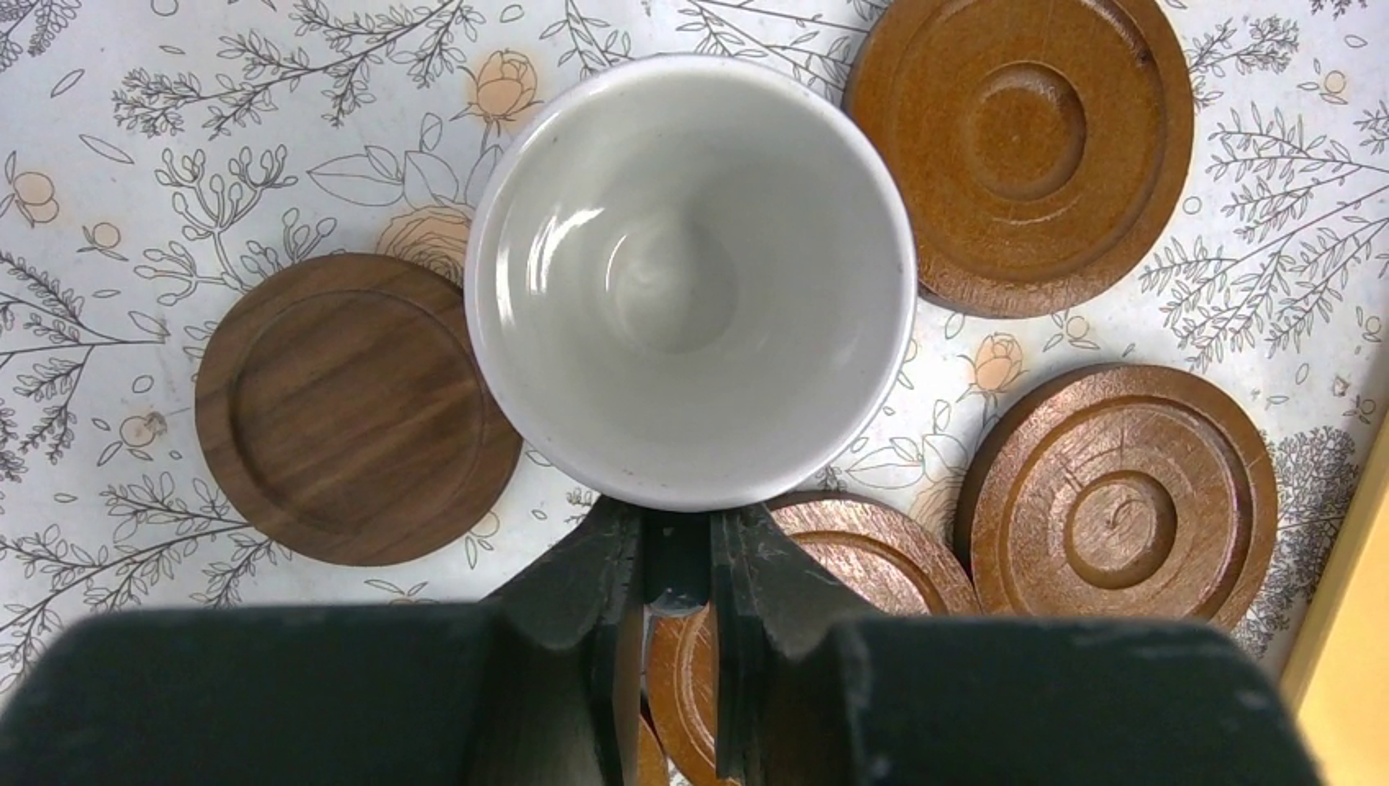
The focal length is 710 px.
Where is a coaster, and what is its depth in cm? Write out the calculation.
Location: (359, 438)
Endpoints: (289, 269), (408, 558)
Size in pixels = sqrt((408 - 289)**2 + (558 - 269)**2) = 313 px
Actual size ~ 8.8 cm
Depth = focal length * actual size / size in pixels = 710 * 8.8 / 313 = 20.0 cm
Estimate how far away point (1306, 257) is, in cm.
23.5
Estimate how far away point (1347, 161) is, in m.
0.232
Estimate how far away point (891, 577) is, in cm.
22.0
